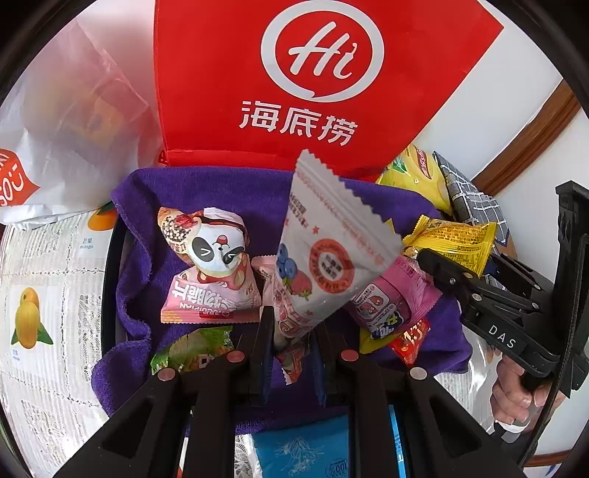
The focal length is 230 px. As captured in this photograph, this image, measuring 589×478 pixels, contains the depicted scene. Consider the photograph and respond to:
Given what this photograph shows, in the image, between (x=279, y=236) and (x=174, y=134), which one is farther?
(x=279, y=236)

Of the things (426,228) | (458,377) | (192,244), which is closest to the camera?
(192,244)

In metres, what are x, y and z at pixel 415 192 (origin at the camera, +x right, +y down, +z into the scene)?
(0.159, -0.080, 0.249)

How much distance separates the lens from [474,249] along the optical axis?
0.136m

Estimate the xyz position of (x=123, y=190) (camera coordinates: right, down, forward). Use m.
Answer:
(-0.141, -0.055, 0.145)

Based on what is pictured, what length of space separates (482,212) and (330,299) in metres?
0.511

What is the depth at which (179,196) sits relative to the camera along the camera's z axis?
18.4 cm

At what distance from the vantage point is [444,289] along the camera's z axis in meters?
0.145

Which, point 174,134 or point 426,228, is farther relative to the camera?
point 426,228

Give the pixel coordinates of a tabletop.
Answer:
(48, 279)

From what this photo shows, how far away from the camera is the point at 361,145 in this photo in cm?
18.1

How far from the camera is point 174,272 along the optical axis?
0.167 metres

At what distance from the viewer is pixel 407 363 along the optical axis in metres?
0.169

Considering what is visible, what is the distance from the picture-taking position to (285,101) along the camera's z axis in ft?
0.453

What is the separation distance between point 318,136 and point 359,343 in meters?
0.177

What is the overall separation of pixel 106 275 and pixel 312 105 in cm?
19.7

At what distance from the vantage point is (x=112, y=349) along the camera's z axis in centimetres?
10.6

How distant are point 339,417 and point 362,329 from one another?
0.071 metres
